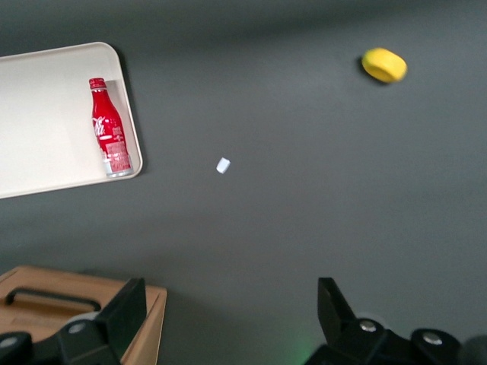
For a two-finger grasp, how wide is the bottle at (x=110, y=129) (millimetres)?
53 millimetres

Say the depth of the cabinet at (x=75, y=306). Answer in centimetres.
55.0 centimetres

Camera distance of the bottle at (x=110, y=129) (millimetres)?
561 millimetres

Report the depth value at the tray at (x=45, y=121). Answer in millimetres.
589 millimetres

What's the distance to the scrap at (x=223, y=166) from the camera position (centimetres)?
62.1 centimetres

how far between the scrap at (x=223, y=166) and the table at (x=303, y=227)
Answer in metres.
0.226 metres

